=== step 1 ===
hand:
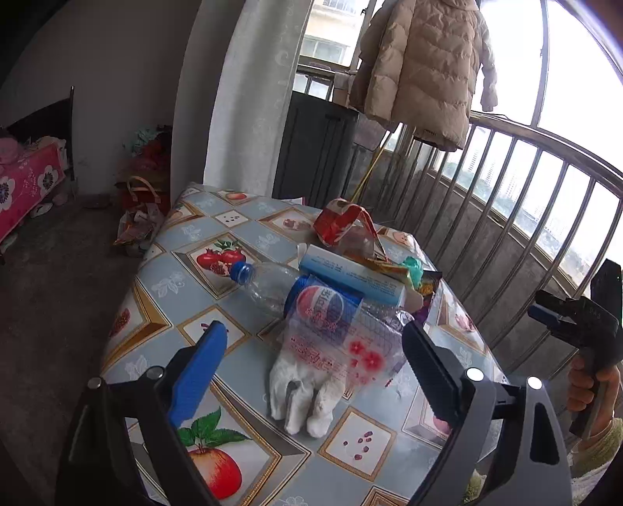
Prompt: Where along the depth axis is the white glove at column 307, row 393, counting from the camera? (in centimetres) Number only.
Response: 21.8

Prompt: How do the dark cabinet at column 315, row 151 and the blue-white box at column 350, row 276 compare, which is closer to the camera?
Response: blue-white box

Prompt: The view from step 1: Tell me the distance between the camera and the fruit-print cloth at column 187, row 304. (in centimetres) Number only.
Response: 28.6

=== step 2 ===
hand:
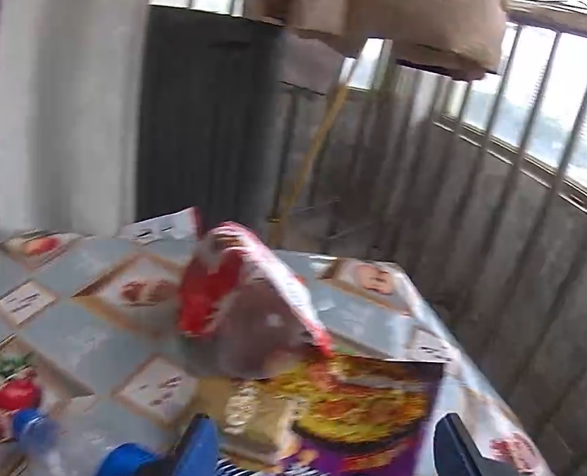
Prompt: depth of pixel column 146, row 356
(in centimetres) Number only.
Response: 37.7

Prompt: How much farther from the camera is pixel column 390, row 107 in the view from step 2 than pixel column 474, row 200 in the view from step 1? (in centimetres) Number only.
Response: 68.3

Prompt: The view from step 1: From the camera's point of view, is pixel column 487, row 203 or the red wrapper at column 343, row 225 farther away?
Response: pixel column 487, row 203

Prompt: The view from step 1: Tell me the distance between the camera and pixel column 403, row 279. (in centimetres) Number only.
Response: 27.6

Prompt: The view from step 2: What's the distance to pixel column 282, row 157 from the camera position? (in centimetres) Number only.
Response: 176.9

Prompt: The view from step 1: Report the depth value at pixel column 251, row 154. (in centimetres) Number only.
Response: 89.2

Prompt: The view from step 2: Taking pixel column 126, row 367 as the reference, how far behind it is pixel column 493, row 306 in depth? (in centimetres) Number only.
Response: 80.4

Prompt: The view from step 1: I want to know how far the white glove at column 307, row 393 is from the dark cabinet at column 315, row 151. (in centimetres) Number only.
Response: 105.5

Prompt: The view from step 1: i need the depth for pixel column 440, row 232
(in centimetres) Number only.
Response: 126.8

